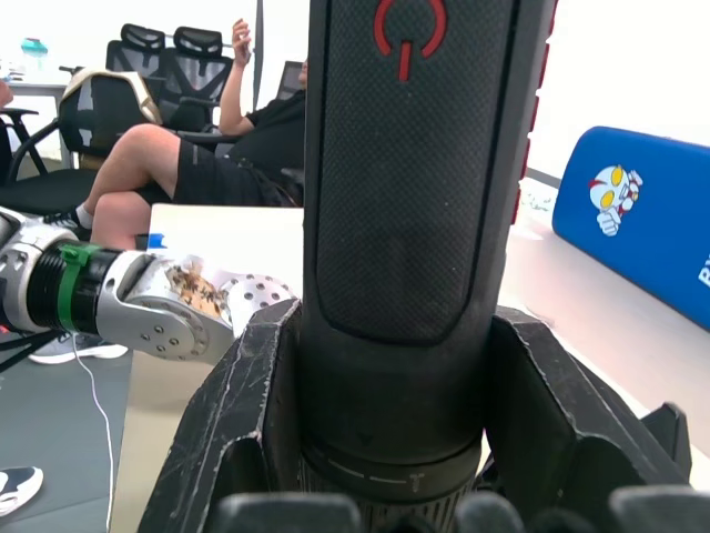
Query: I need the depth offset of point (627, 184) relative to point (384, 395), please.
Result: 53.0 cm.
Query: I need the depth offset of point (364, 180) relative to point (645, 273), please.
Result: -50.4 cm.
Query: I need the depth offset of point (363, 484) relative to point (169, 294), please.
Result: -17.0 cm.
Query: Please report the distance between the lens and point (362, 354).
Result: 6.9 cm.
